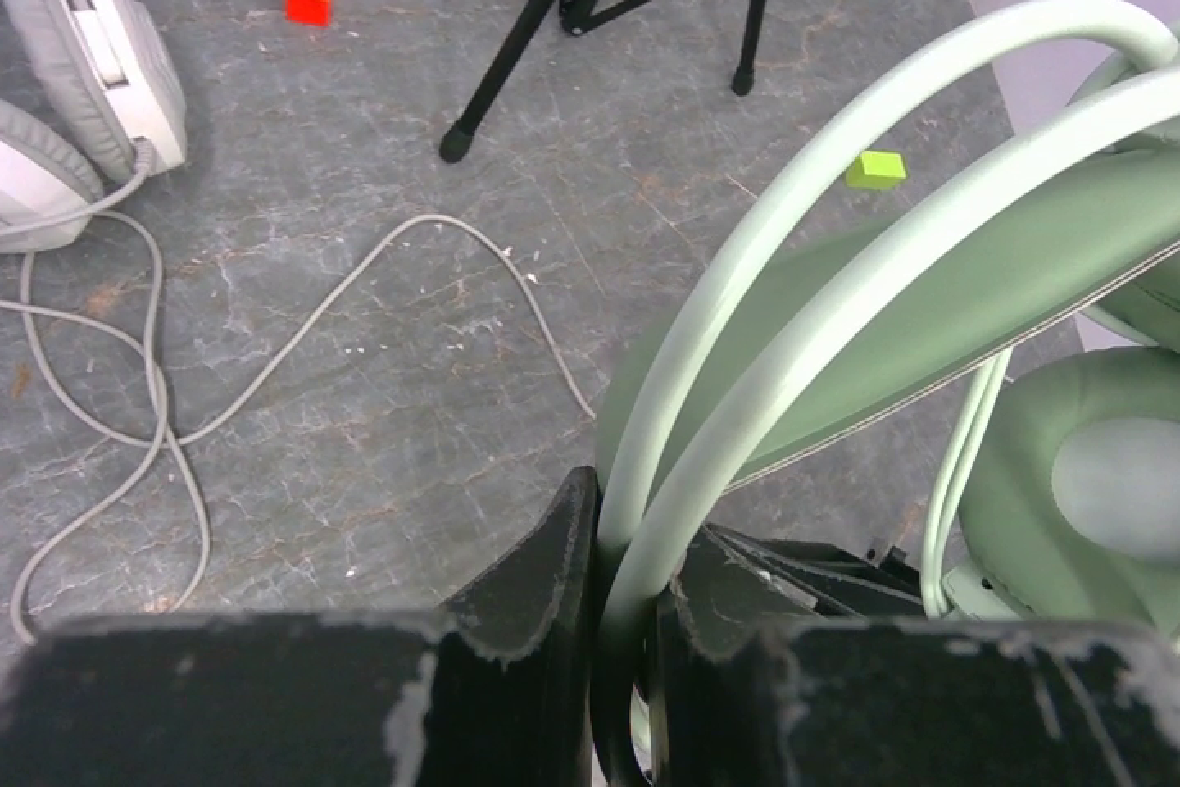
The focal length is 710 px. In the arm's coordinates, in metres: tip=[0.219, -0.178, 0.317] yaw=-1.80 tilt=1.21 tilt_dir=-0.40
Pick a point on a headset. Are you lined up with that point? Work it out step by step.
Headset: pixel (9, 172)
Going straight down, the gripper lands at: (621, 483)
Offset right in the image ≈ -0.194 m
Offset up in the image ≈ 0.156 m
Image right, in the arm's axes = (cos(yaw), sin(yaw)) = (cos(-1.80), sin(-1.80)) = (-0.227, -0.974)
Image up, in the arm's axes = (-sin(yaw), cos(yaw)) = (0.974, -0.227)
Move = offset right · image right + offset up · image up = -0.194 · (-0.227, -0.974) + 0.156 · (0.974, -0.227) = (0.196, 0.154) m
Goal = tip + move = (0.219, -0.178) + (0.196, 0.154) = (0.415, -0.024) m
Length of the move = √(0.196² + 0.154²) = 0.249 m
Lined up (within 0.02 m)? 0.249 ≥ 0.02, so no
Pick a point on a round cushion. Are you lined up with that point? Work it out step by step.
Round cushion: pixel (1075, 574)
Going straight down, the gripper lands at: (621, 483)
Offset right in the image ≈ 0.134 m
Offset up in the image ≈ -0.018 m
Image right, in the arm's axes = (cos(yaw), sin(yaw)) = (cos(-1.80), sin(-1.80)) = (-0.227, -0.974)
Image up, in the arm's axes = (-sin(yaw), cos(yaw)) = (0.974, -0.227)
Move = offset right · image right + offset up · image up = 0.134 · (-0.227, -0.974) + (-0.018) · (0.974, -0.227) = (-0.048, -0.126) m
Goal = tip + move = (0.219, -0.178) + (-0.048, -0.126) = (0.171, -0.304) m
Length of the move = √((-0.048)² + (-0.126)²) = 0.135 m
Lined up (within 0.02 m)? 0.135 ≥ 0.02, so no
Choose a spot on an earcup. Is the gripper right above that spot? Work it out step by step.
Earcup: pixel (61, 164)
Going straight down, the gripper lands at: (621, 483)
Offset right in the image ≈ -0.180 m
Offset up in the image ≈ 0.170 m
Image right, in the arm's axes = (cos(yaw), sin(yaw)) = (cos(-1.80), sin(-1.80)) = (-0.227, -0.974)
Image up, in the arm's axes = (-sin(yaw), cos(yaw)) = (0.974, -0.227)
Move = offset right · image right + offset up · image up = -0.180 · (-0.227, -0.974) + 0.170 · (0.974, -0.227) = (0.206, 0.137) m
Goal = tip + move = (0.219, -0.178) + (0.206, 0.137) = (0.425, -0.041) m
Length of the move = √(0.206² + 0.137²) = 0.247 m
Lined up (within 0.02 m)? 0.247 ≥ 0.02, so no
